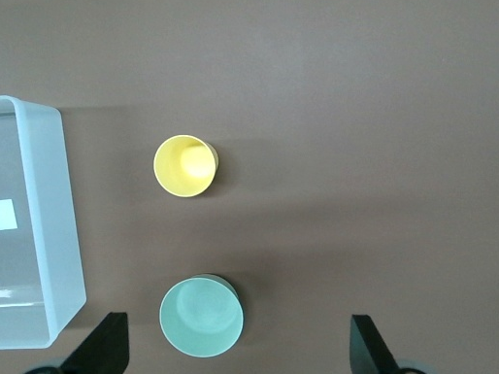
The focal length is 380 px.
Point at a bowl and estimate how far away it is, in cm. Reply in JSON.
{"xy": [201, 317], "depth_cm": 58.1}
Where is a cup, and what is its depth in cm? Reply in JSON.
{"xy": [184, 166], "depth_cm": 53.5}
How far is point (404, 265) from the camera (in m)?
0.557
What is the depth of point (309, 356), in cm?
58.7
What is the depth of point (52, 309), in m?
0.505
